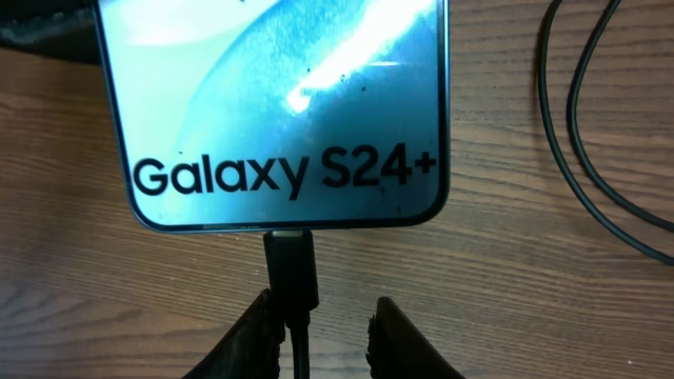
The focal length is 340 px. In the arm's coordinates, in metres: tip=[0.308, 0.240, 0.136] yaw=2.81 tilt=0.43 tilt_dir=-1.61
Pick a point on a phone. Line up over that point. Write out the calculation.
Phone: at (280, 105)
Where the gripper would land: (362, 234)
Offset right in the picture: about -0.007 m
Offset up in the picture: about 0.052 m
Picture right, in the arm's axes = (cos(yaw), sin(yaw)) = (cos(2.81), sin(2.81)) = (-0.946, 0.326)
Picture up, in the arm's axes = (-sin(yaw), cos(yaw)) = (-0.326, -0.946)
Move = offset right * picture right + offset up * picture up = -0.007 * (-0.946, 0.326) + 0.052 * (-0.326, -0.946) = (-0.010, -0.051) m
New position = tip + move = (0.308, 0.240) + (-0.010, -0.051) = (0.298, 0.189) m
Length of the move = sqrt((-0.010)^2 + (-0.051)^2) = 0.052 m
Lined up before moving (within 0.02 m)? 0.052 >= 0.02, so no
